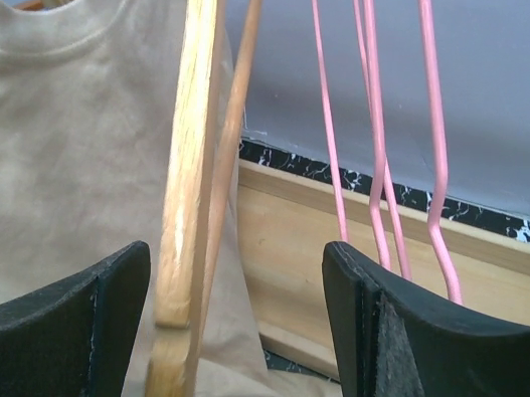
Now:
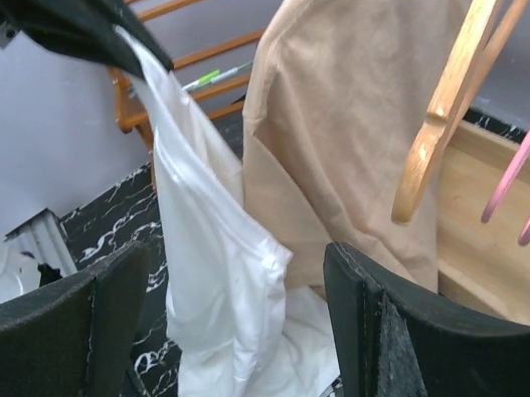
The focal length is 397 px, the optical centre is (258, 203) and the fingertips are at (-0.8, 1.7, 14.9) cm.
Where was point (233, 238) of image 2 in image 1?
out of view
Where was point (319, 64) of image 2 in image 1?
out of view
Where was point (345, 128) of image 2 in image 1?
[85, 244]
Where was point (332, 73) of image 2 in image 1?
[33, 195]
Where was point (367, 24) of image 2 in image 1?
[81, 113]
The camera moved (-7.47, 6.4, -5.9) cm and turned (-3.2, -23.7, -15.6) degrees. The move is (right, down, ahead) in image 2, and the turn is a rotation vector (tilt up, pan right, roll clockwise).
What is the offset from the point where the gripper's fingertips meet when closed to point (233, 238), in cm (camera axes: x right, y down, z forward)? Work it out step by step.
In image 1: out of view, so can't triangulate
Depth by eye ≈ 27.7 cm
Right of the camera = (x - centre x) * depth / focal length = (233 - 258) * 27.7 / 397 = -1.7 cm
Down from the camera = (y - centre y) * depth / focal length = (238 - 203) * 27.7 / 397 = 2.4 cm
From the fingertips = (right, down, depth) - fingertips = (-1.7, 2.4, 27.7) - (-0.8, 1.7, 14.9) = (-0.9, 0.7, 12.8) cm
Would closing now pinch that exact spot? no
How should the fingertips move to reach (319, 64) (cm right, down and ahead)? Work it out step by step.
In image 1: out of view, so can't triangulate
Depth by eye ≈ 29.8 cm
Right of the camera = (x - centre x) * depth / focal length = (319 - 258) * 29.8 / 397 = 4.6 cm
Down from the camera = (y - centre y) * depth / focal length = (64 - 203) * 29.8 / 397 = -10.4 cm
From the fingertips = (right, down, depth) - fingertips = (4.6, -10.4, 29.8) - (-0.8, 1.7, 14.9) = (5.4, -12.1, 14.9) cm
Would closing now pinch that exact spot? no
